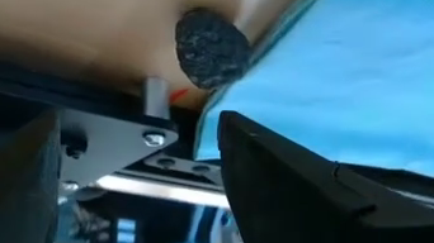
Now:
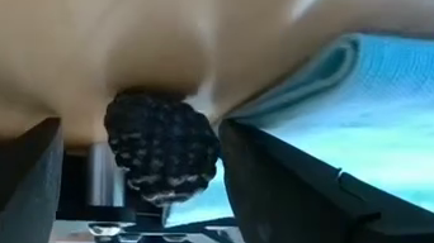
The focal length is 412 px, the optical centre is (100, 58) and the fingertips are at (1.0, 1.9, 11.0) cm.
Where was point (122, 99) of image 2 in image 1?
[188, 16]
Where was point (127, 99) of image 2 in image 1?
[191, 16]
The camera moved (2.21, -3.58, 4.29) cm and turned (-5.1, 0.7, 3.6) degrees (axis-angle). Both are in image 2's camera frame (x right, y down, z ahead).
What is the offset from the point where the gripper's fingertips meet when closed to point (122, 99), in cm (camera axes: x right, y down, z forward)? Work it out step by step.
Match in image 1: (188, 16)
Lens distortion: small
With the camera's turn undone = (188, 16) rotated by (5.1, -0.7, -3.6) degrees = (180, -27)
Parallax in y = -27 - 99 = -126 px
Pixels from centre = -27 - 58 = -85 px
Depth = (focal length * move down - pixels from centre * move ahead) / parallax = (412 * (-3.58) - (-85) * 4.29) / (-126) = (-1474.96 - (-364.65)) / (-126) = -1110.31 / (-126) = 8.8 cm
Right of the camera = (x - centre x) * depth / focal length = (122 - 100) * 8.8 / 412 = 0.5 cm
Down from the camera = (y - centre y) * depth / focal length = (99 - 58) * 8.8 / 412 = 0.9 cm
From the fingertips = (right, down, depth) - fingertips = (0.5, 0.9, 8.8) - (1.0, 1.9, 11.0) = (-0.5, -1.0, -2.2) cm
Between the fingers? maybe
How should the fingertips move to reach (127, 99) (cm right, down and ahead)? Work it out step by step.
Match in image 1: (191, 16)
Lens distortion: small
With the camera's turn undone = (191, 16) rotated by (5.1, -0.7, -3.6) degrees = (183, -27)
Parallax in y = -27 - 99 = -126 px
Pixels from centre = -27 - 58 = -85 px
Depth = (focal length * move down - pixels from centre * move ahead) / parallax = (412 * (-3.58) - (-85) * 4.29) / (-126) = (-1474.96 - (-364.65)) / (-126) = -1110.31 / (-126) = 8.8 cm
Right of the camera = (x - centre x) * depth / focal length = (127 - 100) * 8.8 / 412 = 0.6 cm
Down from the camera = (y - centre y) * depth / focal length = (99 - 58) * 8.8 / 412 = 0.9 cm
From the fingertips = (right, down, depth) - fingertips = (0.6, 0.9, 8.8) - (1.0, 1.9, 11.0) = (-0.4, -1.0, -2.2) cm
Between the fingers? maybe
